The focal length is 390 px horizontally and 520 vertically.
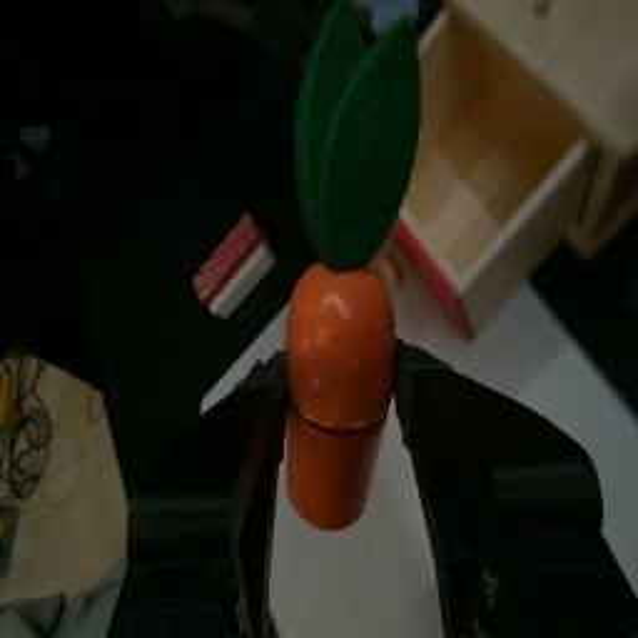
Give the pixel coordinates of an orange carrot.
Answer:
[337, 375]

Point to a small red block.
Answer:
[230, 262]

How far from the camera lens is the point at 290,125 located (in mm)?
425
